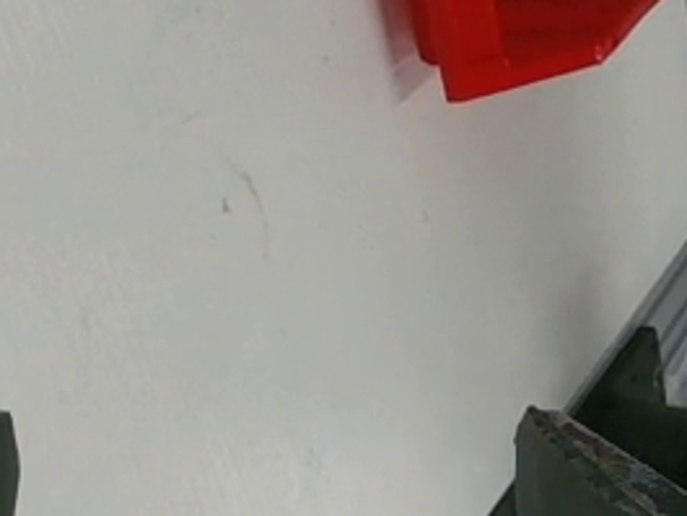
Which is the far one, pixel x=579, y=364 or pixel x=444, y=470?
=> pixel x=579, y=364
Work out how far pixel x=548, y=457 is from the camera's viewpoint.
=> 13.3 centimeters
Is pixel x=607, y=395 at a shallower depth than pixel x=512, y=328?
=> no
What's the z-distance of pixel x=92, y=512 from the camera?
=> 35.8 centimeters
